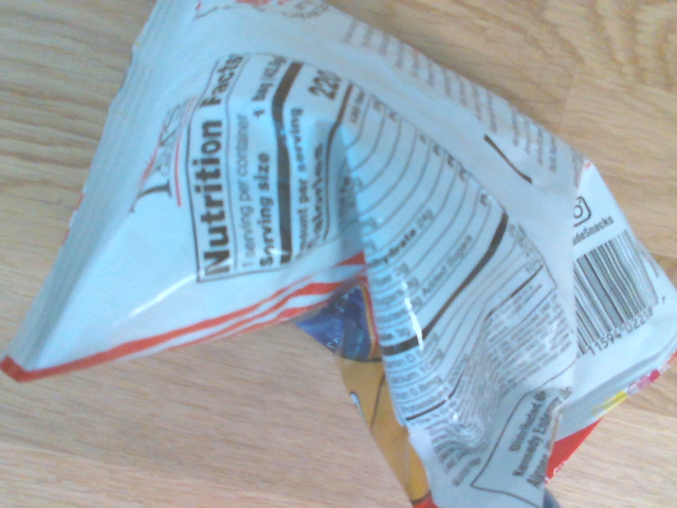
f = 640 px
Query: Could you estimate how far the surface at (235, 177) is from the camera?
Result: 0.108 metres
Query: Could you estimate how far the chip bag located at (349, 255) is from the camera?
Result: 0.132 metres
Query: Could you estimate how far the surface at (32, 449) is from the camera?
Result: 0.186 metres
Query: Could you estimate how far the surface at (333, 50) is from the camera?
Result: 0.132 metres
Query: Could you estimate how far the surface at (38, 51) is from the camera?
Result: 0.180 metres
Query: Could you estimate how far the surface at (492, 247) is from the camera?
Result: 0.127 metres
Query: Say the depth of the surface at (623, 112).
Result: 0.206 metres
